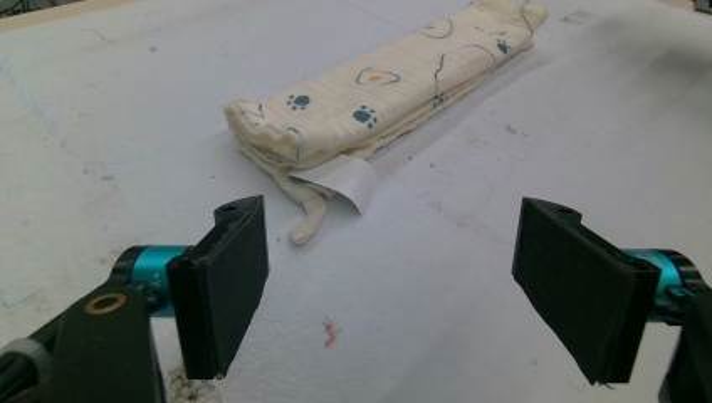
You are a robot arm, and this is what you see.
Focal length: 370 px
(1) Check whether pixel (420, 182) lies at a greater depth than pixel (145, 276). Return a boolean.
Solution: true
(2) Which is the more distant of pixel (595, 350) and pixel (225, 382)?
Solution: pixel (225, 382)
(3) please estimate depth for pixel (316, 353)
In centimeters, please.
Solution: 15.0cm
